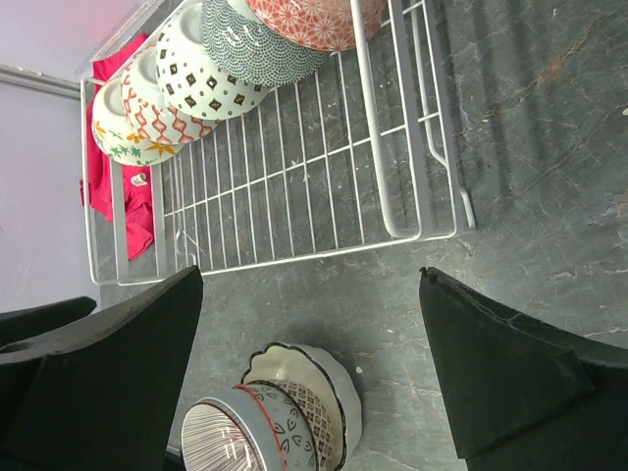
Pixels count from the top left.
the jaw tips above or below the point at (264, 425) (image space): Above.
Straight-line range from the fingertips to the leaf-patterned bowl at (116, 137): 38.3 cm.
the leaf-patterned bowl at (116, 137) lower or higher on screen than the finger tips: Higher.
